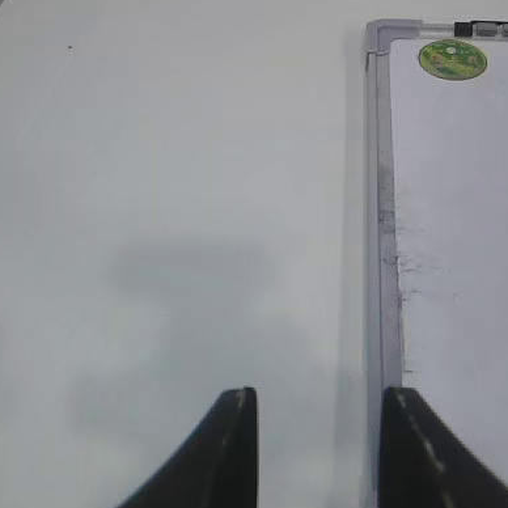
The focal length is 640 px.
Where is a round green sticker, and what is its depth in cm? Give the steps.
Position in the image: (456, 60)
Edges: (419, 60), (486, 60)
Size in pixels = 486 − 419 = 67 px
True size ≈ 5.0 cm
Depth = focal length × true size ÷ size in pixels = 640 × 5.0 ÷ 67 = 47.8 cm
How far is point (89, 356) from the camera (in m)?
0.329
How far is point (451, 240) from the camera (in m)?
0.377
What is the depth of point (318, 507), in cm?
28.5
